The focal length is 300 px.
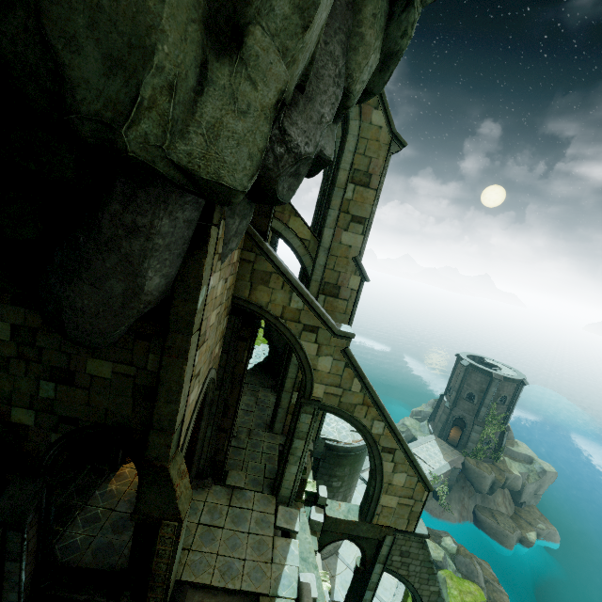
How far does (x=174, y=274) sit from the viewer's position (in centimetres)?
622

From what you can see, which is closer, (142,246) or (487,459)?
(142,246)

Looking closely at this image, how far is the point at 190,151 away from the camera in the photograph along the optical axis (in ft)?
14.6

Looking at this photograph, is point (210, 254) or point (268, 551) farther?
point (268, 551)

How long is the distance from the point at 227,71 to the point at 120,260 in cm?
349

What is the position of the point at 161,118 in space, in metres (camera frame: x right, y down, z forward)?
(-1.85, -2.43, 3.99)

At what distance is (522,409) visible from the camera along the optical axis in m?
78.2

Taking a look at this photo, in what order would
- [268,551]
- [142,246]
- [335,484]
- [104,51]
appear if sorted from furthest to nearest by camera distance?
[335,484] → [268,551] → [142,246] → [104,51]

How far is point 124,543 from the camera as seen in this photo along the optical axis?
30.7 ft

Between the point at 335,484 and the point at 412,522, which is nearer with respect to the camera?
the point at 412,522

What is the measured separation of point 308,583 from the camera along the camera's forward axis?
27.9 feet

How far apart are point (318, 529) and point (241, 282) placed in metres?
10.3

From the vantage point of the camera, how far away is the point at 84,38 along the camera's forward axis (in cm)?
365

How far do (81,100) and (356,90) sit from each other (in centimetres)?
573

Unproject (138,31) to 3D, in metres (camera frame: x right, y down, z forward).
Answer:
(-1.92, -3.19, 3.56)

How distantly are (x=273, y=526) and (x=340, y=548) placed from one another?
39.3ft

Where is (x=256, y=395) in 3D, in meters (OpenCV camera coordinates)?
(-2.91, 6.15, 19.58)

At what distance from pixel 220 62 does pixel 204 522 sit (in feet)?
42.7

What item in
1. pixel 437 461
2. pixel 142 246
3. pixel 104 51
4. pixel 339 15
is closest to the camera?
pixel 104 51

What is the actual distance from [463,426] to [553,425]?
2356 inches

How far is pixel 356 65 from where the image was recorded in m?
6.80

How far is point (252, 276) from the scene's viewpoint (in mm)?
10406

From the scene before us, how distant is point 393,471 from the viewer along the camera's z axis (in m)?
12.2
